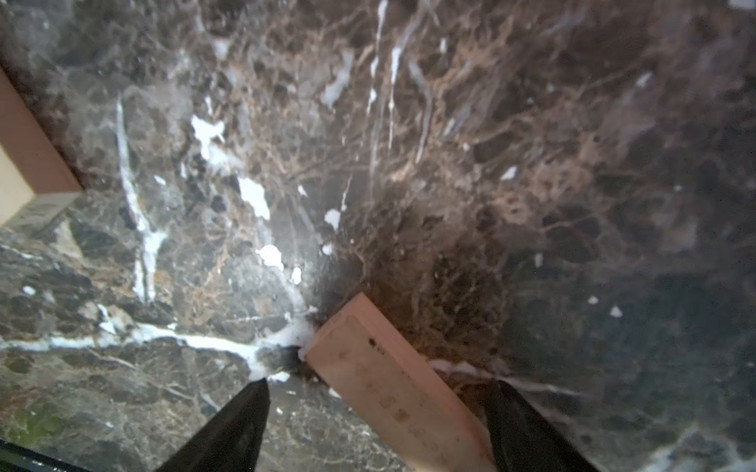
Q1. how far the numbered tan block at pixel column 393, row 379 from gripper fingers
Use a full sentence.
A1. The distance from the fingertips to the numbered tan block at pixel column 393, row 379 is 15 millimeters.

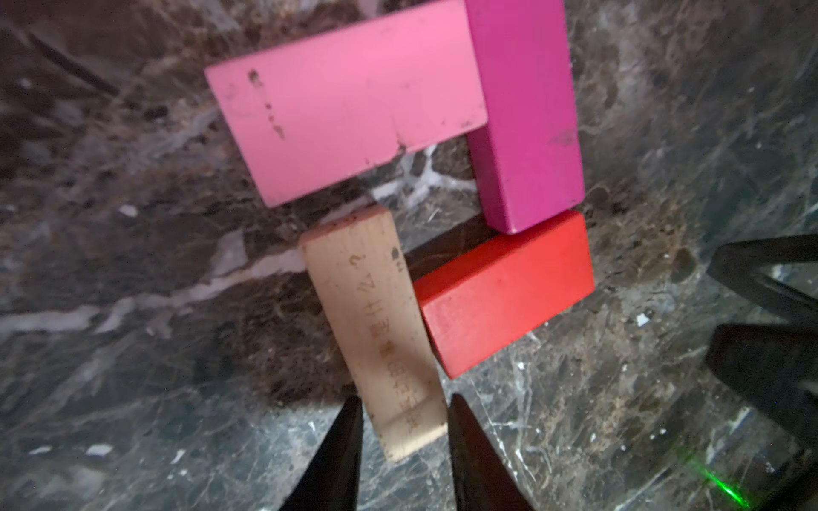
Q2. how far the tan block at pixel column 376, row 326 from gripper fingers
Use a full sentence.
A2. The distance from the fingertips to the tan block at pixel column 376, row 326 is 33 millimeters.

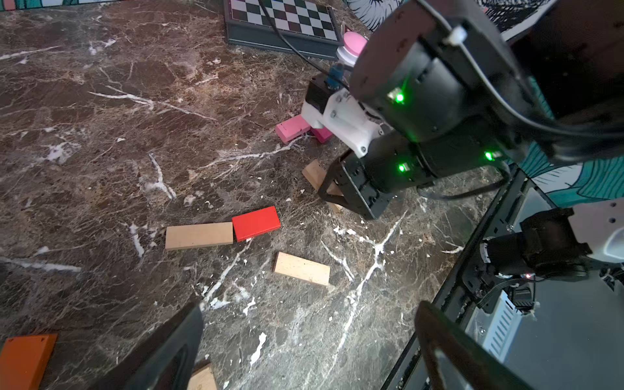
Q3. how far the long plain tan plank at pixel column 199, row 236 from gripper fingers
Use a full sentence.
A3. The distance from the fingertips to the long plain tan plank at pixel column 199, row 236 is 218 millimeters.

